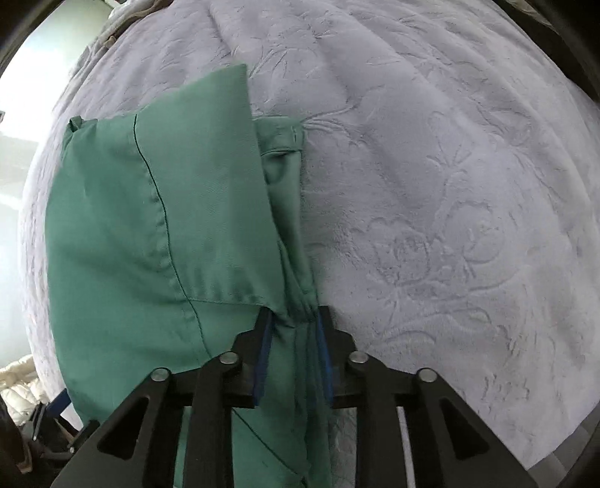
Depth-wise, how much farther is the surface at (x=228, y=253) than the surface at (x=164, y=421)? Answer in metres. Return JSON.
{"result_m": 0.054}
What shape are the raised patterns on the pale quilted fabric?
They are shaped like flowers with curving stems and leaves.
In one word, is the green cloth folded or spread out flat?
Folded
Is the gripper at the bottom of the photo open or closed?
Partly open
